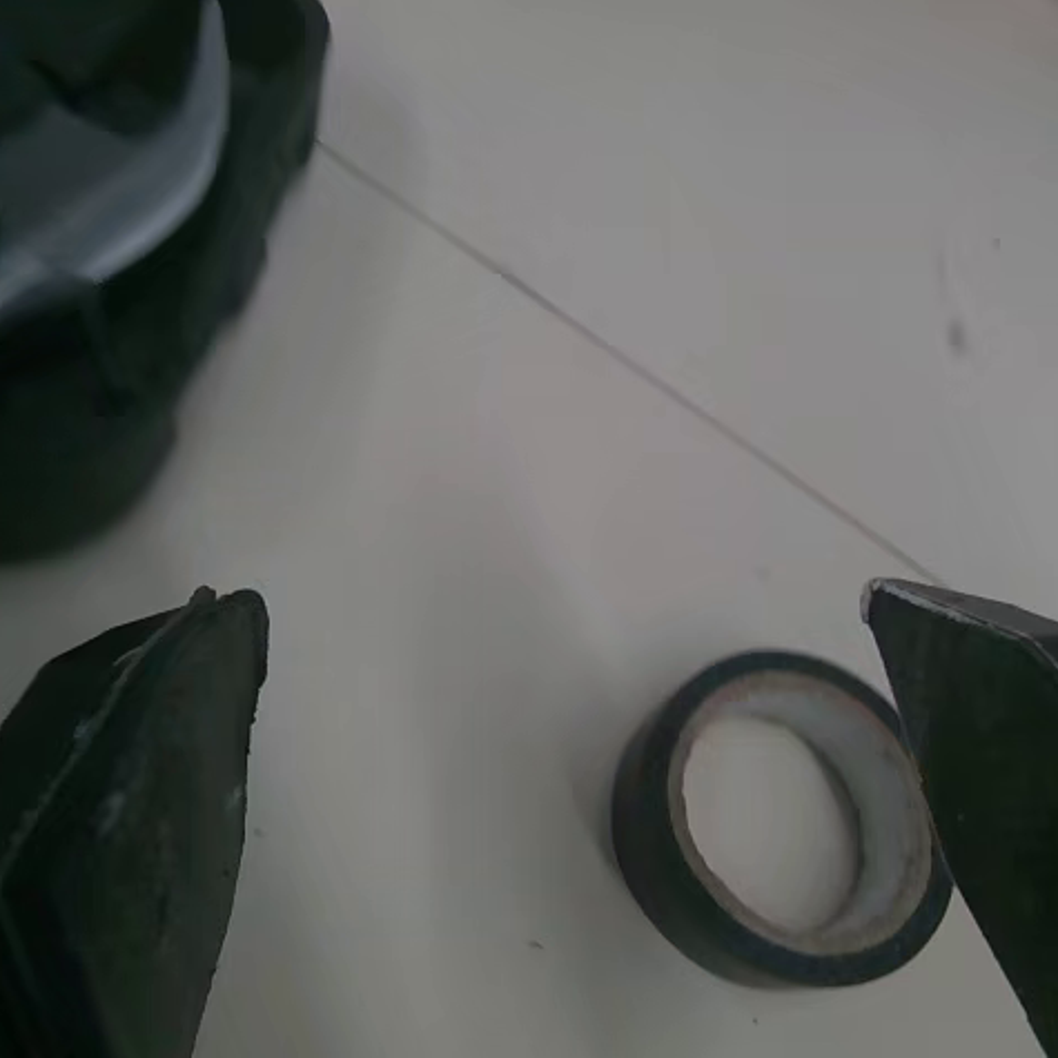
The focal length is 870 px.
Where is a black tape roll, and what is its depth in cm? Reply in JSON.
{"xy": [885, 818], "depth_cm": 15.0}
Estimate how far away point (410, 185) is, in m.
0.22
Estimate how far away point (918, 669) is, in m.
0.09
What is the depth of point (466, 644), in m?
0.16
